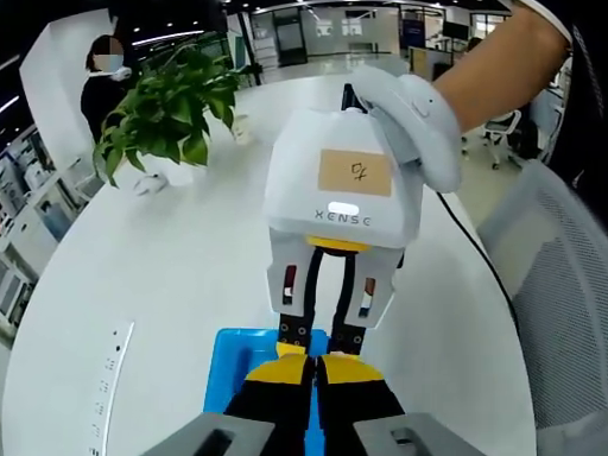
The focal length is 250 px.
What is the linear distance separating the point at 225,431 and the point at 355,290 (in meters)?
0.119

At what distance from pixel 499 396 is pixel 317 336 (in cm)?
23.5

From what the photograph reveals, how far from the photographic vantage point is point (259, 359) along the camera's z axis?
0.266m

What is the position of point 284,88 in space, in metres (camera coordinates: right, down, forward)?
(-0.117, -0.797, 1.271)

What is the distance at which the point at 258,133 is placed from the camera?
2.547 feet

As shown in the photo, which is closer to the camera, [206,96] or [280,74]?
[206,96]

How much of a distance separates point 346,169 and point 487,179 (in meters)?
2.110

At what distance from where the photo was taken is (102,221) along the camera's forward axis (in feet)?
1.918

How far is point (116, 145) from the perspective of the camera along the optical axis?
413mm

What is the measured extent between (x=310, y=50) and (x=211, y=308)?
666.8cm

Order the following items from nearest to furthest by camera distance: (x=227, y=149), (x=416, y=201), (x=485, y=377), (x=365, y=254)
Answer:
(x=416, y=201) → (x=365, y=254) → (x=485, y=377) → (x=227, y=149)

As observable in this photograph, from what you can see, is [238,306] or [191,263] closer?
[238,306]

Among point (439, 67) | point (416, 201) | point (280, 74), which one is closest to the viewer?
point (416, 201)

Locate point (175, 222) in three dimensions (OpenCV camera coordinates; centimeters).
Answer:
(-28.2, -1.5, 49.8)

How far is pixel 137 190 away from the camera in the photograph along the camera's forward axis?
2.064 ft

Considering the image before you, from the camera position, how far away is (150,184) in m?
0.614

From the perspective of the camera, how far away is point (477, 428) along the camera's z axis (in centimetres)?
15.4

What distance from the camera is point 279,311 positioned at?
16.1cm

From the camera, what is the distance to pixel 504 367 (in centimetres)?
19.4

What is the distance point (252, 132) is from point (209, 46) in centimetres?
592.9

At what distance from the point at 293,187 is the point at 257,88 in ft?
5.406

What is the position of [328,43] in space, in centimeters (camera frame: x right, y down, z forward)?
(54.1, -454.6, 491.5)

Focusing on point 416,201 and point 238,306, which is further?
point 238,306
